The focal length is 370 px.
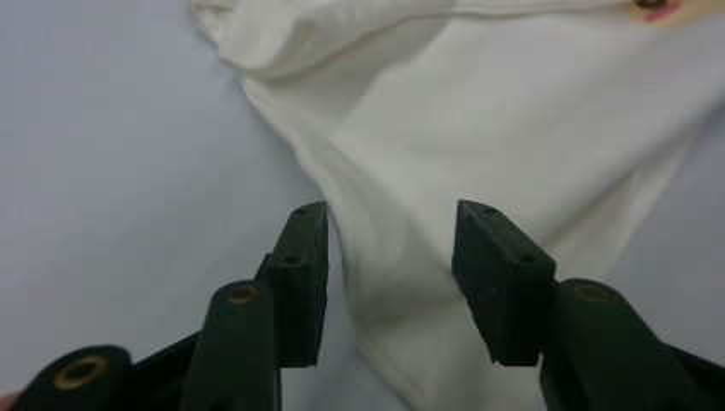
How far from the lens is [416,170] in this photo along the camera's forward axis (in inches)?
4.99

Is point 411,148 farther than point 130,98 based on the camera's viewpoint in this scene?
No

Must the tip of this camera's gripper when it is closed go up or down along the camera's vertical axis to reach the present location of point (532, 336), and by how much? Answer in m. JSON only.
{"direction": "down", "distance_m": 0.017}

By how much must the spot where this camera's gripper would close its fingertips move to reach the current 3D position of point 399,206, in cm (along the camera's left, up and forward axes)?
(-0.2, 0.7, 0.6)

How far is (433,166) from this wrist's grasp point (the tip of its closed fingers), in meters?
0.029

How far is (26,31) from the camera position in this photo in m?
0.176

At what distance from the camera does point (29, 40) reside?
0.174 m

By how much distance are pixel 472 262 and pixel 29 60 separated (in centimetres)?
21.3

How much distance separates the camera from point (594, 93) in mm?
133

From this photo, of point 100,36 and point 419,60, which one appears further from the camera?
point 100,36

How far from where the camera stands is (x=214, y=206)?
14.0 centimetres

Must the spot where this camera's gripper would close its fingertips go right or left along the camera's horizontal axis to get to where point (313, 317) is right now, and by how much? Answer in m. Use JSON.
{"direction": "left", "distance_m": 0.019}

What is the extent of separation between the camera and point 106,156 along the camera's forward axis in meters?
0.150

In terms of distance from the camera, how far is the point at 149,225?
13.9 cm

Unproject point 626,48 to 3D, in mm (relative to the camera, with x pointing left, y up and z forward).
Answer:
(-101, 60, 141)

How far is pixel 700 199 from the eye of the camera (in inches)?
5.06

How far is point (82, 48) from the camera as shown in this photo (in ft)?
0.559

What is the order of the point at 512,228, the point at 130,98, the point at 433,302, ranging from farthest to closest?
the point at 130,98 → the point at 433,302 → the point at 512,228

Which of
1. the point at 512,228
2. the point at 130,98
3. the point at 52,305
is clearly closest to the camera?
the point at 512,228

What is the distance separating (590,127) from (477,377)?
0.090 metres

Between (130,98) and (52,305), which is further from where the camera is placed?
(130,98)

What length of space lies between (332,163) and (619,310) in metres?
0.091

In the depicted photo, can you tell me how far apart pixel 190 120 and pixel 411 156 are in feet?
0.307

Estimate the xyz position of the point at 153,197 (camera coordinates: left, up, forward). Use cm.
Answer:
(8.1, 0.3, 14.3)

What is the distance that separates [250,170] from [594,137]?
0.123m

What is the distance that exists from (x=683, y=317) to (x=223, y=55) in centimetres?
19.6

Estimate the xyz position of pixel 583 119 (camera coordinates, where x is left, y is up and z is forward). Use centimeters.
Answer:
(-7.7, 3.0, 12.8)
